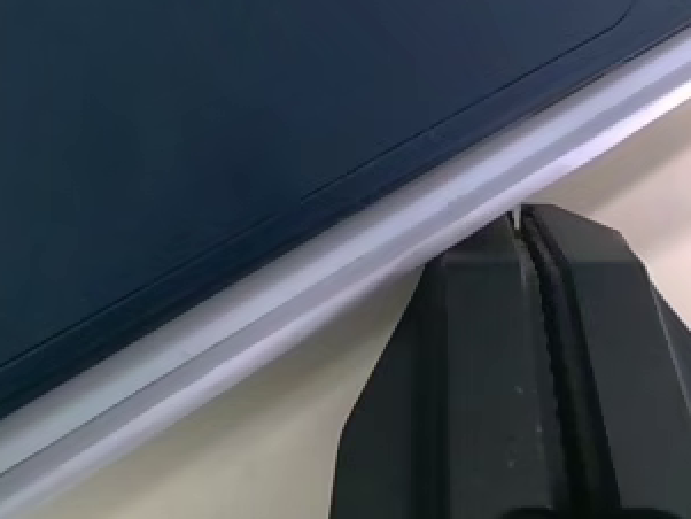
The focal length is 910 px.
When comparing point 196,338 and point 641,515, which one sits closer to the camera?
point 641,515

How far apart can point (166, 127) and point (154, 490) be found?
1.37 inches

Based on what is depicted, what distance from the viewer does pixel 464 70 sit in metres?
0.086

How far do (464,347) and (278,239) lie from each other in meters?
0.021

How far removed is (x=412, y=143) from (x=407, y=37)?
1.0 cm

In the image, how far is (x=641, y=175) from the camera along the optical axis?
112 millimetres

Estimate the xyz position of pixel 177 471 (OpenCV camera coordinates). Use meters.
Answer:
(-0.016, 0.020, 0.090)

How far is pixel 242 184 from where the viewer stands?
0.259 ft

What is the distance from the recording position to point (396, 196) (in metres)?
0.085

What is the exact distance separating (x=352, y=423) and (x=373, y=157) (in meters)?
0.026

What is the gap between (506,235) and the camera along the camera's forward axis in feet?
0.266

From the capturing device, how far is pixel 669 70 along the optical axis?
3.86 inches

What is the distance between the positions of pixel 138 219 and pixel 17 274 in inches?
0.40

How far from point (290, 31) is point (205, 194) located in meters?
0.016

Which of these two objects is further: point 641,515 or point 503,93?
point 503,93

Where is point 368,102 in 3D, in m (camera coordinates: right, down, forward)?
(0.002, -0.015, 0.083)

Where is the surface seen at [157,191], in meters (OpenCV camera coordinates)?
(-0.015, -0.006, 0.077)

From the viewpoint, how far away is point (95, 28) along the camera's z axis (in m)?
0.075

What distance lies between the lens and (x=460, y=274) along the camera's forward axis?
0.074 metres

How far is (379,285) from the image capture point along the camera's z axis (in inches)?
3.33
